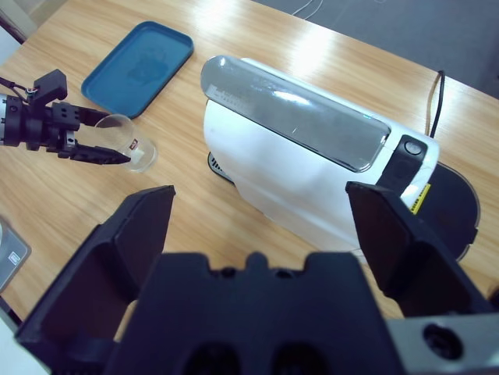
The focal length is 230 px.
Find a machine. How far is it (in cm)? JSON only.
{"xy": [288, 156], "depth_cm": 19.7}
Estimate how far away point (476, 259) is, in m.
0.348
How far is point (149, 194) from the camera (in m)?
0.094
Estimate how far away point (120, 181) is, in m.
0.437
